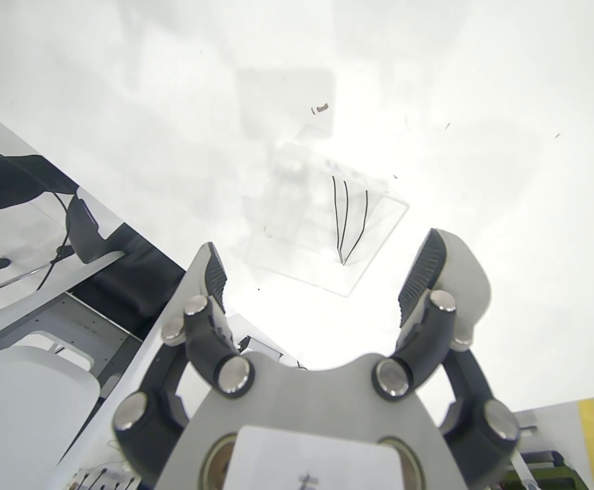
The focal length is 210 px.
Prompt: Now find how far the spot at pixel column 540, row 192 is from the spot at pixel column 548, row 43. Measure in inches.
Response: ~3.9 inches

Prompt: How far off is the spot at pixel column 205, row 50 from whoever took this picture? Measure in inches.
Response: ~5.3 inches

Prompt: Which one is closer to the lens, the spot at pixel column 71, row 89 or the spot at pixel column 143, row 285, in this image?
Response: The spot at pixel column 71, row 89

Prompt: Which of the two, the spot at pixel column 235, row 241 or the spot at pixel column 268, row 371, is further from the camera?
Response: The spot at pixel column 235, row 241

